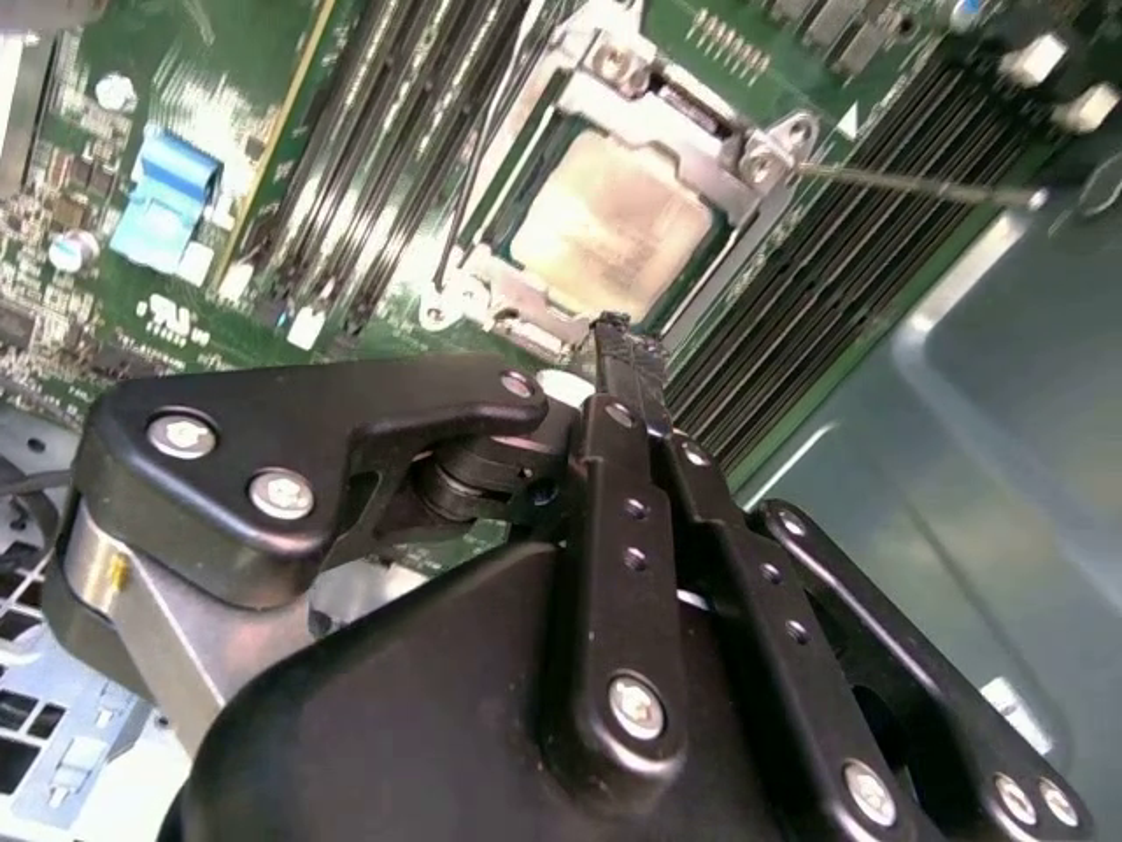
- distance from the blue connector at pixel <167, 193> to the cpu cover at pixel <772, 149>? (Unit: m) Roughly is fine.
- About 0.16 metres
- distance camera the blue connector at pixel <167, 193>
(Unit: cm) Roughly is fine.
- About 18 centimetres
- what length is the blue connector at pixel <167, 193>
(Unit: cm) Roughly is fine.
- About 3 centimetres
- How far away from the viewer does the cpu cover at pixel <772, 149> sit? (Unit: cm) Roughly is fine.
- About 18 centimetres
